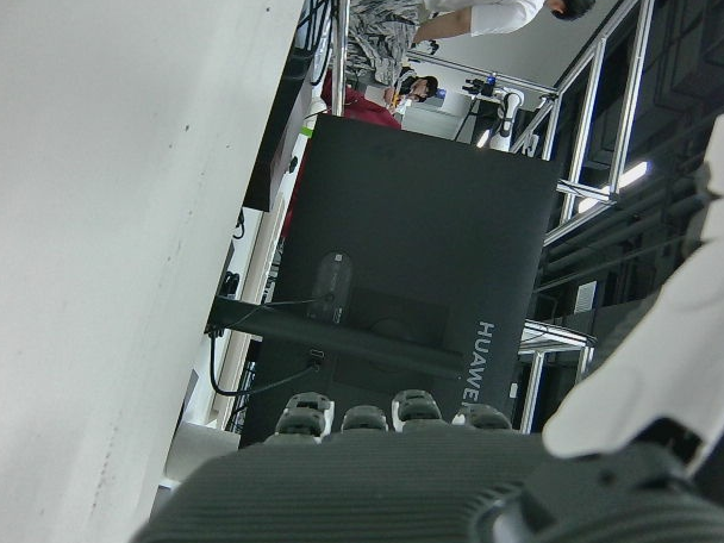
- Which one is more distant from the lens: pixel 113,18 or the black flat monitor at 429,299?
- The black flat monitor at 429,299.
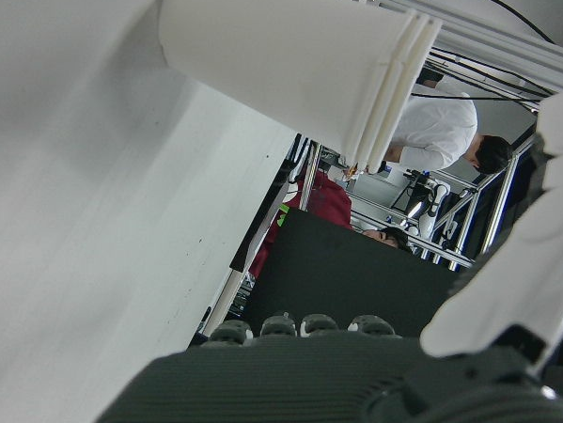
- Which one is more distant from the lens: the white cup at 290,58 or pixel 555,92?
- Pixel 555,92.
